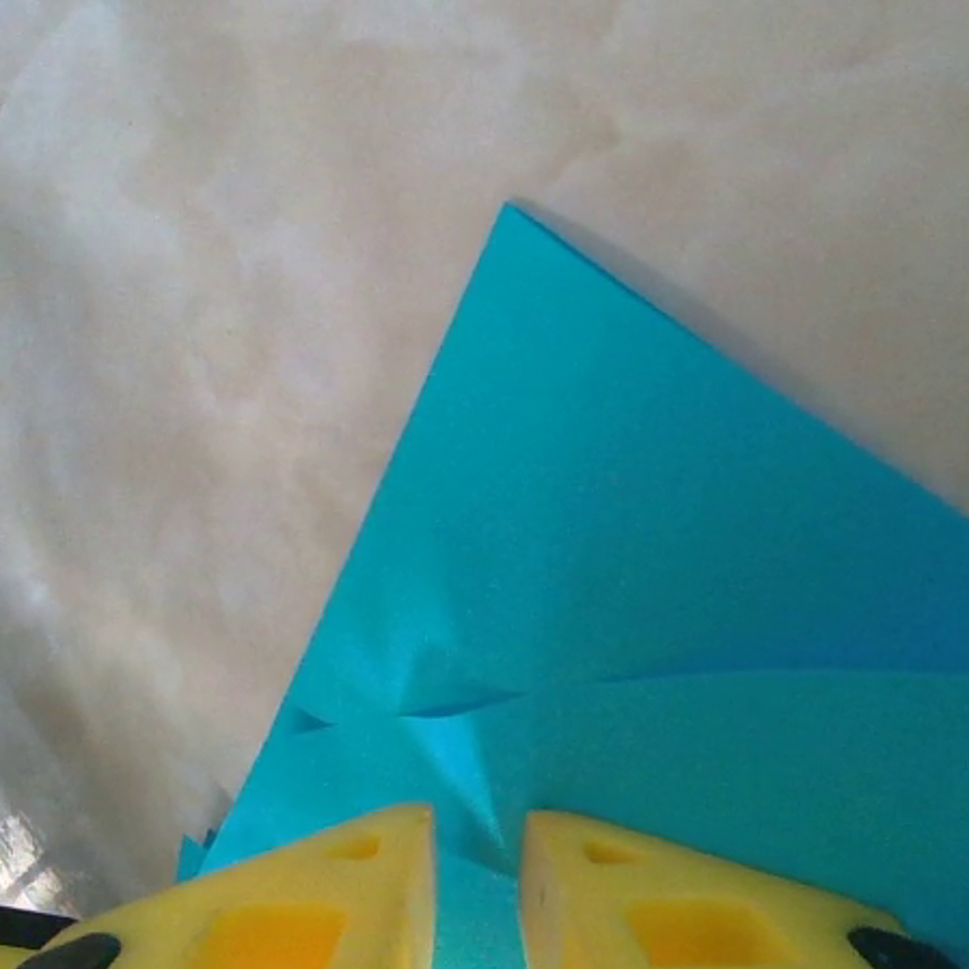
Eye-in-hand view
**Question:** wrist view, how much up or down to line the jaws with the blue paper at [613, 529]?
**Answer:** 4.0 centimetres up

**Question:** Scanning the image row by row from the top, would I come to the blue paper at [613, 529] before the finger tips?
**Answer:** yes

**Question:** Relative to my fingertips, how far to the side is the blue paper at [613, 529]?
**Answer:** 0.9 centimetres to the right

